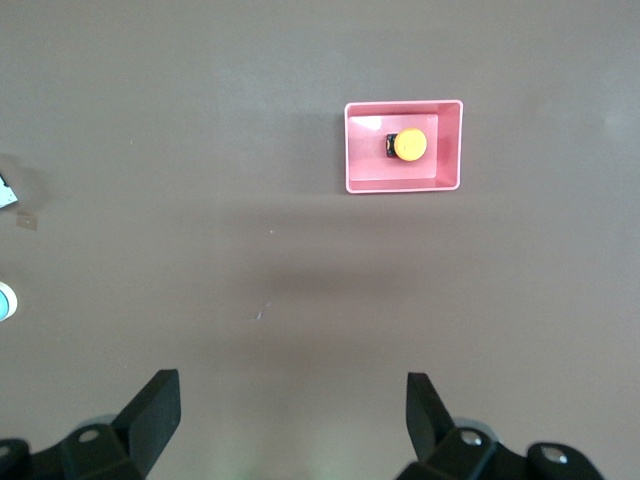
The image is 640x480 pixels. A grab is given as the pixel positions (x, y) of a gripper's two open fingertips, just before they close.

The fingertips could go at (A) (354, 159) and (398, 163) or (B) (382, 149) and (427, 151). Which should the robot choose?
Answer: B

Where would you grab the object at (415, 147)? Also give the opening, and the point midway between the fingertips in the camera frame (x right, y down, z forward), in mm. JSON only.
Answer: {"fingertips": [[404, 120], [405, 167]], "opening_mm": 59, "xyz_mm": [106, -124, 494]}

